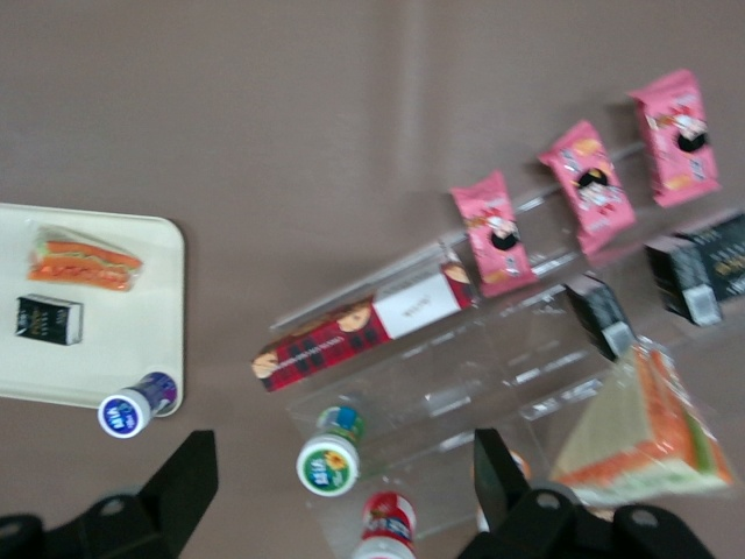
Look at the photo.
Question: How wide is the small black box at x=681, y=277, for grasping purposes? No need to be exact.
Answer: approximately 44 millimetres

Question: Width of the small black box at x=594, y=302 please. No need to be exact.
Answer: approximately 34 millimetres

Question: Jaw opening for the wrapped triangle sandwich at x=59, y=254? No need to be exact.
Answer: approximately 65 millimetres

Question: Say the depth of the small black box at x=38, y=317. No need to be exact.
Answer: approximately 571 millimetres

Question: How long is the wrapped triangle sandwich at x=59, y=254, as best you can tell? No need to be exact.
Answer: approximately 146 millimetres

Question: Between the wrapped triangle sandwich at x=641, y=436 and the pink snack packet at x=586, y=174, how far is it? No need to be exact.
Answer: approximately 256 millimetres

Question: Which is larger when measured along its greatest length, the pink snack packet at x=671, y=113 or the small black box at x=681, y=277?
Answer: the pink snack packet

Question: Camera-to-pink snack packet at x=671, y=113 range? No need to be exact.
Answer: approximately 430 millimetres

